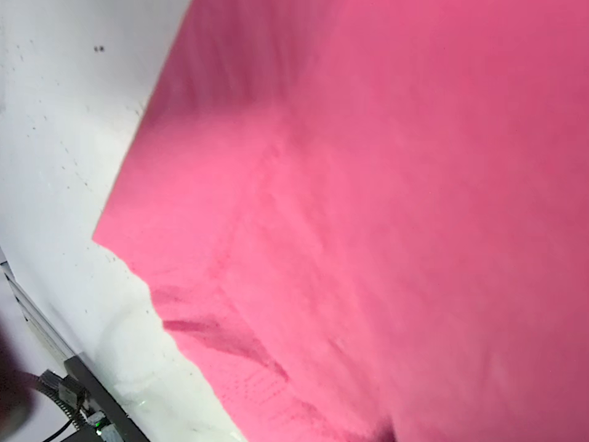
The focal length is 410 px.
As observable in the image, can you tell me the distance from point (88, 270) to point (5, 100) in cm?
8.9

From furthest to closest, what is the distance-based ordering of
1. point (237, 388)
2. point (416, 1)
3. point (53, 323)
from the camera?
point (53, 323) > point (237, 388) > point (416, 1)

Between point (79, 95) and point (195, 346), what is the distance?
0.095 metres

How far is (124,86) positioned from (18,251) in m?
0.350

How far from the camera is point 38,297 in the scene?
440 mm

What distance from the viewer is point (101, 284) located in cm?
24.4

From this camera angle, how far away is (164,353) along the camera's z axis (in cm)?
20.7

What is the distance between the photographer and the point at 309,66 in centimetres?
6.3

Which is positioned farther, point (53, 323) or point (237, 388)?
point (53, 323)

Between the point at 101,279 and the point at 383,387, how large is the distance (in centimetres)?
19.9

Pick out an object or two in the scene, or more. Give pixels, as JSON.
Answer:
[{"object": "napkin", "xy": [565, 199]}]

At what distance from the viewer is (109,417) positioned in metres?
0.342

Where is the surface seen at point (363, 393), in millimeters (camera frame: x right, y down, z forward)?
(15, 34, 85)

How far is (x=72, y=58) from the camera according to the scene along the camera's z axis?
157mm

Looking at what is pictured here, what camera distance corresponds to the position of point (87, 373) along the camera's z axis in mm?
386

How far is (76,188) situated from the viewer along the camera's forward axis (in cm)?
21.2

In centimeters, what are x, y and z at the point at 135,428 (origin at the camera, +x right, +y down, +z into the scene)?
(-11.0, 14.1, 32.5)
